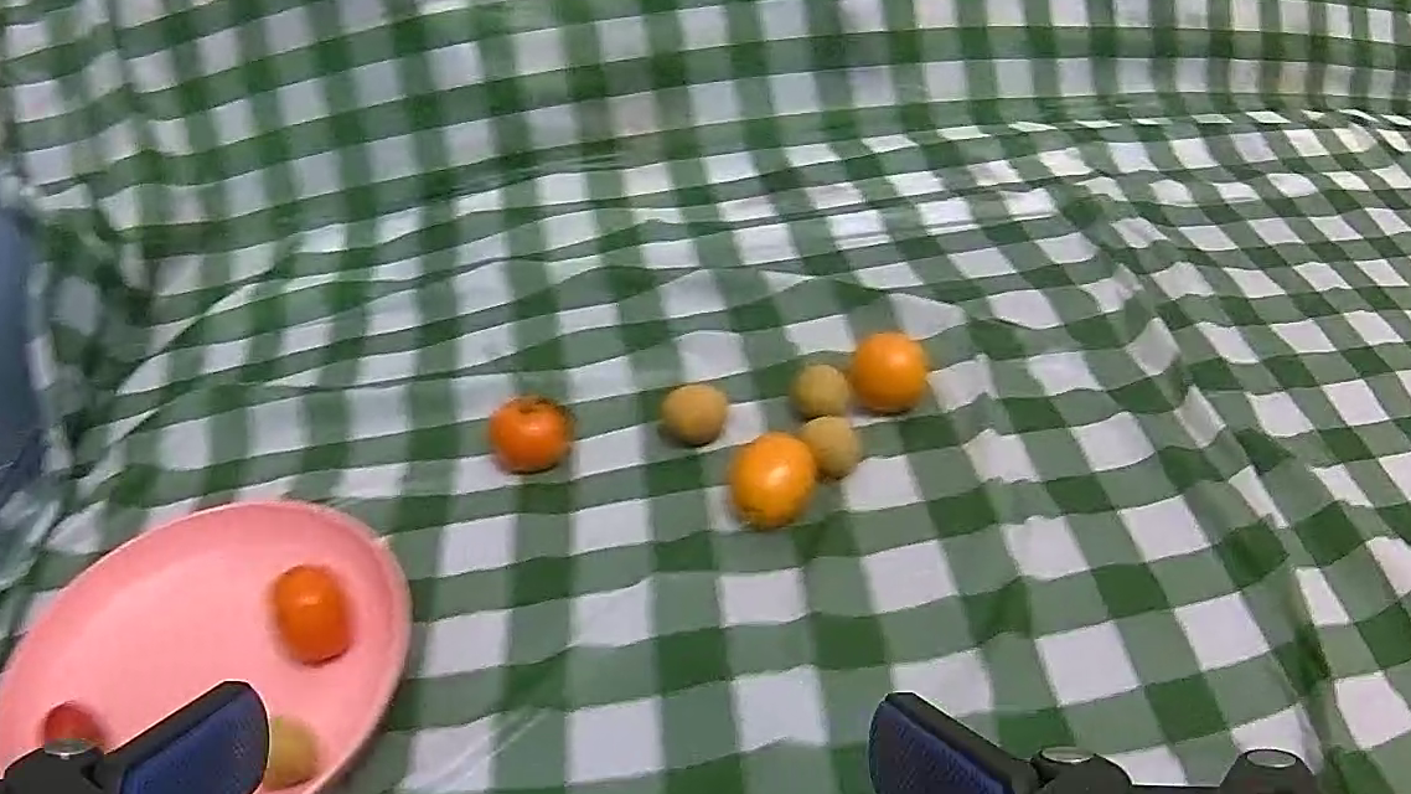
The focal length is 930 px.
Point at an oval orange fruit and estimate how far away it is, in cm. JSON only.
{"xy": [308, 601], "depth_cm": 35.9}
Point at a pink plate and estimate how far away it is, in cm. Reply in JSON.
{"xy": [170, 618], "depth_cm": 40.1}
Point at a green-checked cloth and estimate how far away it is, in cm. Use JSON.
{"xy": [597, 35], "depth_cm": 61.6}
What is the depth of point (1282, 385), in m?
0.37
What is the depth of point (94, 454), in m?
0.53
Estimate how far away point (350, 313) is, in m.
0.60
